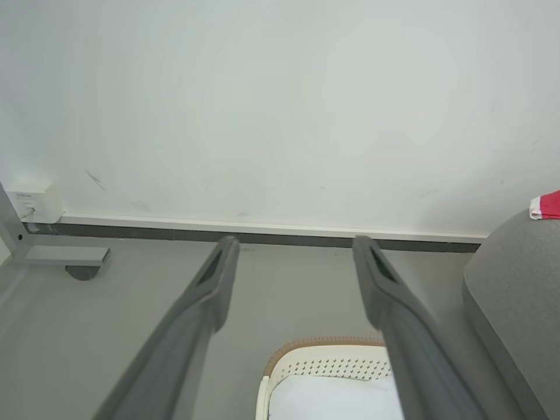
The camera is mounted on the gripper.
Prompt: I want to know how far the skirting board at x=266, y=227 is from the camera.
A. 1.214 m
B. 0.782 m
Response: B. 0.782 m

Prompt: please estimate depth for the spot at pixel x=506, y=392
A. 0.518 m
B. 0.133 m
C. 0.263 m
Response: A. 0.518 m

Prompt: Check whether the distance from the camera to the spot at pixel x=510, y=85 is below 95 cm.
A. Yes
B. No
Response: A. Yes

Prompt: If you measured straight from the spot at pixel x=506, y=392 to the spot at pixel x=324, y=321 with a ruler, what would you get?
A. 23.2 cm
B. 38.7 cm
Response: B. 38.7 cm

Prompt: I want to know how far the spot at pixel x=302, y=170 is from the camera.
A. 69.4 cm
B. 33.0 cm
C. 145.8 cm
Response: A. 69.4 cm

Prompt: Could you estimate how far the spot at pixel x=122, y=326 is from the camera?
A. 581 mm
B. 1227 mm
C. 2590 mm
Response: A. 581 mm

